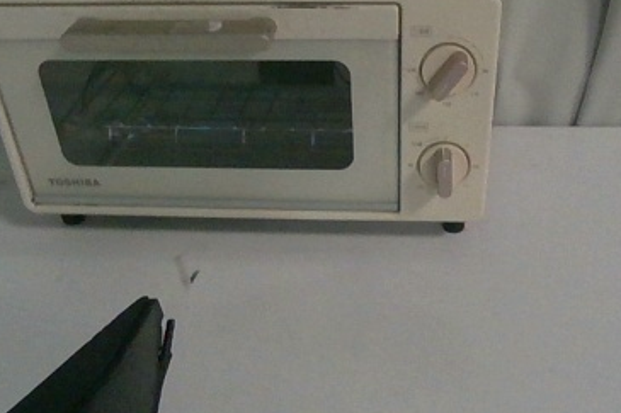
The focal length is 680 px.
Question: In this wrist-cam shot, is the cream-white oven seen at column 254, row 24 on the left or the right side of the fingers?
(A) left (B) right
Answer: (A)

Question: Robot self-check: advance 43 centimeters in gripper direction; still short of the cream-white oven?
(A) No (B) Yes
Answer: (A)

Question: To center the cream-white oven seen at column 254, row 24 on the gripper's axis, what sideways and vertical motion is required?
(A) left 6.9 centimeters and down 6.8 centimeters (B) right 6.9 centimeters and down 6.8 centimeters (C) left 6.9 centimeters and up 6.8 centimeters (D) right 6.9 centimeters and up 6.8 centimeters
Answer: (A)

